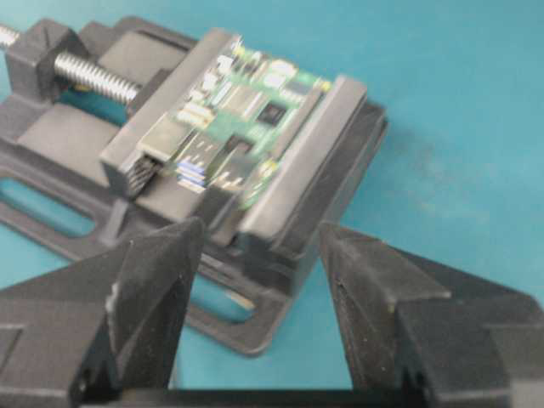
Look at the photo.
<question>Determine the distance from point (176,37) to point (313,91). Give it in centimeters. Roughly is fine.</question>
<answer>13 centimeters.</answer>
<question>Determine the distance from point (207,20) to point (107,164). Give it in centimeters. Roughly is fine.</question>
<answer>19 centimeters.</answer>
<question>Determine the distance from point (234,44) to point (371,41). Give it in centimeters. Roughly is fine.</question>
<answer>13 centimeters.</answer>
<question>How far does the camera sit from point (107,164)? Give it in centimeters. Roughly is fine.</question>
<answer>25 centimeters.</answer>
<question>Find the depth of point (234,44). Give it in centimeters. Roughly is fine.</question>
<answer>30 centimeters.</answer>
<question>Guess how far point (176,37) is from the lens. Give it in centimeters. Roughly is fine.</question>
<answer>36 centimeters.</answer>
